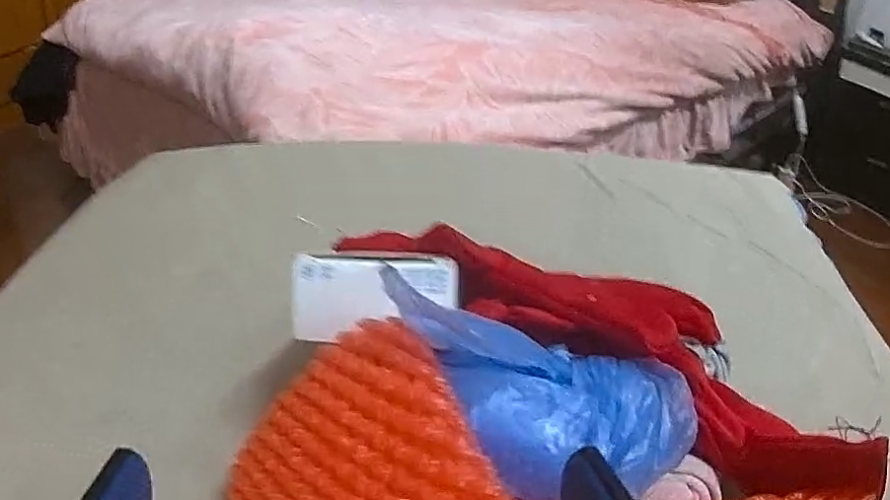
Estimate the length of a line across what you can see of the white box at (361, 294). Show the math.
True span ≈ 5.6 cm
Edges: (291, 299), (458, 289)
Span in pixels = √((458 - 291)² + (299 - 289)²) = 167 px
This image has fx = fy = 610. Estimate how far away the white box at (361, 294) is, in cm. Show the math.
Distance = focal length × true span / span in pixels = 610 × 5.6 / 167 = 20.5 cm
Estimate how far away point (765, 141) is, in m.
1.29
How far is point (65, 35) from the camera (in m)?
1.41
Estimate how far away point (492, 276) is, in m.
0.24
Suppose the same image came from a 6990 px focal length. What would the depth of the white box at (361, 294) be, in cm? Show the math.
Distance = focal length × true span / span in pixels = 6990 × 5.6 / 167 = 234.4 cm
